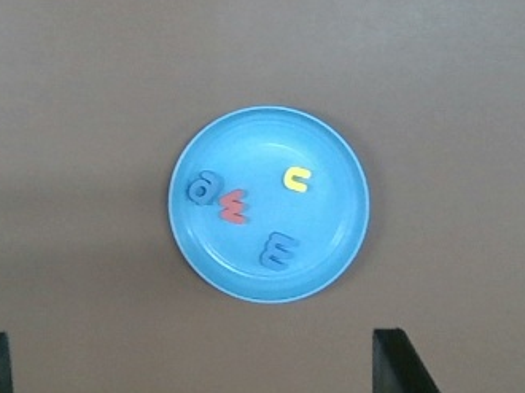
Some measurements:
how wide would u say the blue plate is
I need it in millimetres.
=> 197 mm
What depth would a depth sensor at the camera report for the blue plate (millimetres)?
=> 627 mm
